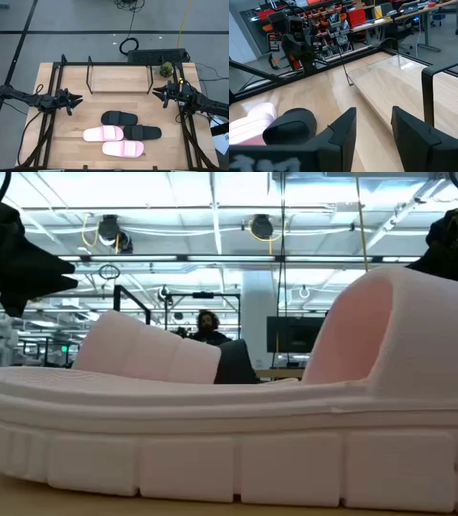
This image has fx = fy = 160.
[request] Please verify whether the lens is less than 20cm from the black slide at (x=291, y=124).
[reply] no
[request] How far would I have to move to get from the point at (x=311, y=37) to the black slide at (x=291, y=124) in a straight line, in cm? Round it.
[reply] 35cm
[request] Is the distance from the camera to the point at (x=276, y=122) smaller than the distance from the camera to the point at (x=311, y=37)?
[reply] yes
